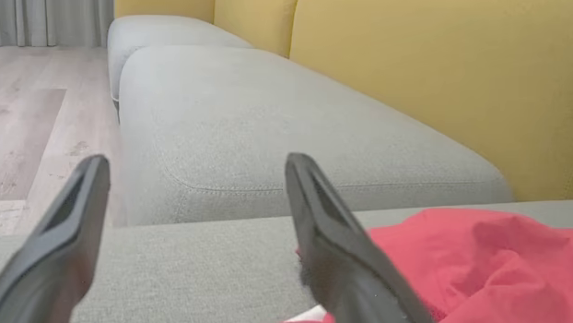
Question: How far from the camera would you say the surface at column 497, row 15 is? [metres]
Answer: About 0.852 m.

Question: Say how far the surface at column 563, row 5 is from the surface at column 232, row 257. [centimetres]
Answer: Roughly 67.7 cm.

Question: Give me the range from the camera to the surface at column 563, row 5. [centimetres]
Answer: I'd estimate 75.2 cm.

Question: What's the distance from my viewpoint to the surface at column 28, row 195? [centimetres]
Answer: It's 111.0 cm away.

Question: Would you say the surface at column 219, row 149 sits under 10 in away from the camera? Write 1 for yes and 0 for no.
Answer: 0

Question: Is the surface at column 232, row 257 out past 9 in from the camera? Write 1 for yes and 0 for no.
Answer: 1

